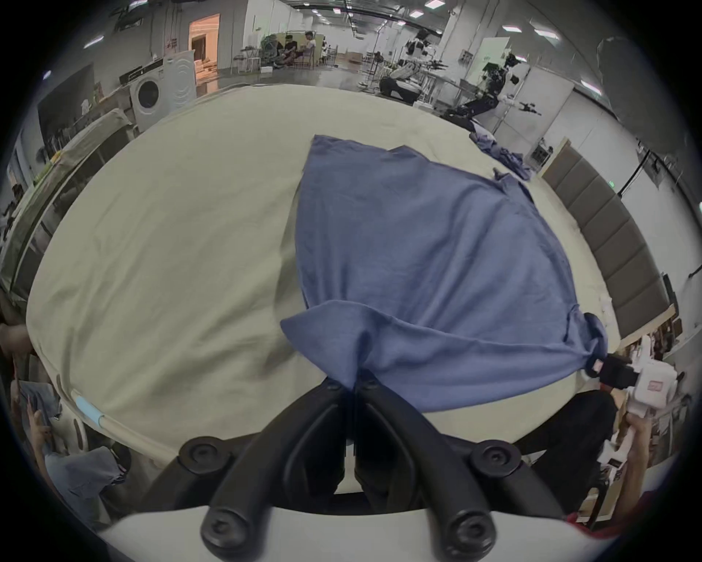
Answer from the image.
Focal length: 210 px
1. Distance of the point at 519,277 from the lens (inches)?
Roughly 9.9 in from the viewpoint.
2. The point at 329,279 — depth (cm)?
Depth: 18.2 cm.
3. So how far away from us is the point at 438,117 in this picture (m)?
It's 0.719 m away.
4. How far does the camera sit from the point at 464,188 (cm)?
About 34.0 cm from the camera.
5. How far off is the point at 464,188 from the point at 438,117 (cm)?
About 72.5 cm apart.
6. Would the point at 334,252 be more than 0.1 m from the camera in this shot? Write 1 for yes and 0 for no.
1
